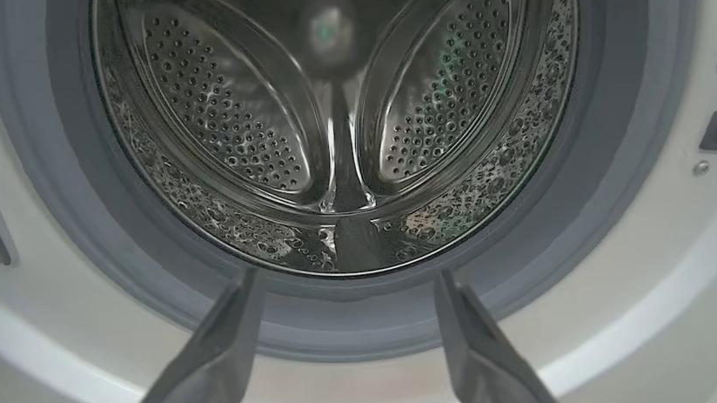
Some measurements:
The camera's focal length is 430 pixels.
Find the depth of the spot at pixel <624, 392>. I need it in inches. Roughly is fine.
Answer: 12 in.
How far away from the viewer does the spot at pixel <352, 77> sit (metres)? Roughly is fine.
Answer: 0.54 m.
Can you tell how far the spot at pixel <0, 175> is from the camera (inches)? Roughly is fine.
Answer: 8 in.
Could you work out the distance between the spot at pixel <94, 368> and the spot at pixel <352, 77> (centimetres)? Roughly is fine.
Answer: 41 cm.
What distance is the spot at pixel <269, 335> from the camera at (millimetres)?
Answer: 262 mm.
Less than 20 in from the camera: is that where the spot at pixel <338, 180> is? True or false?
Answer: False.
